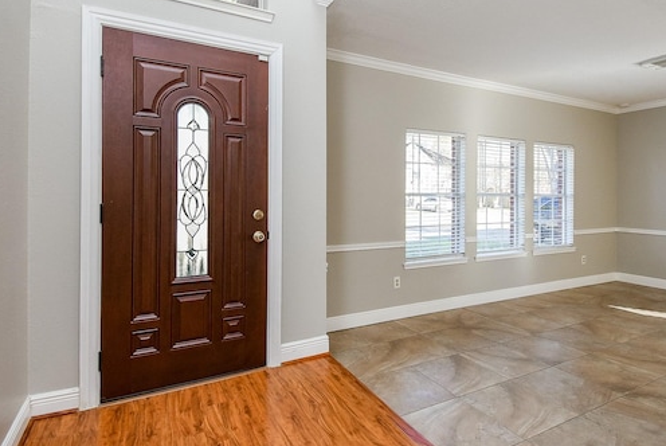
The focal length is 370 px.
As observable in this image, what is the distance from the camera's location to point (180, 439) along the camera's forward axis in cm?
203

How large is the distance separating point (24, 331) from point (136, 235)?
0.71 m

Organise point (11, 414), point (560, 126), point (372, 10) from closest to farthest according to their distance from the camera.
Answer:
point (11, 414)
point (372, 10)
point (560, 126)

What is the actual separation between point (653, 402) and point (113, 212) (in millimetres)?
3575

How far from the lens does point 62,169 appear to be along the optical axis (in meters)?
2.17

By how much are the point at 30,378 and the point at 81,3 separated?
6.98 ft

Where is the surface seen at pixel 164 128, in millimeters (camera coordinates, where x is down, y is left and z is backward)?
(-599, 1051, -2350)

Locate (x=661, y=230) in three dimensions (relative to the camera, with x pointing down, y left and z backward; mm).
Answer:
(100, -4824, -5339)

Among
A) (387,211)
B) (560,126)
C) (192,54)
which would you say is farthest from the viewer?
(560,126)

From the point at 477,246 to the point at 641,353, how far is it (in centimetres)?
185

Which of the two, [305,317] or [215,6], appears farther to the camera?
[305,317]

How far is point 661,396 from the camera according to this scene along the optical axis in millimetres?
2477

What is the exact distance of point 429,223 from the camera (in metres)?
4.30

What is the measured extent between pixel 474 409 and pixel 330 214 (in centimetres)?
203

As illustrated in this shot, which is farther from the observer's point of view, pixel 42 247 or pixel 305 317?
pixel 305 317

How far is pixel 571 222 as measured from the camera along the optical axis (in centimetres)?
541

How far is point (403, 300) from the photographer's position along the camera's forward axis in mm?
4117

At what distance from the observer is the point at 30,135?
2081mm

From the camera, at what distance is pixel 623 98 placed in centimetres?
516

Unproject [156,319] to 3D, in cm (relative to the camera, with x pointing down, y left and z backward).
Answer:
(59, 109, -243)

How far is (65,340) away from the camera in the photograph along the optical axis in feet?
7.35

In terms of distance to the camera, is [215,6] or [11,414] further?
[215,6]

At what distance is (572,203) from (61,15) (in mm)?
6128
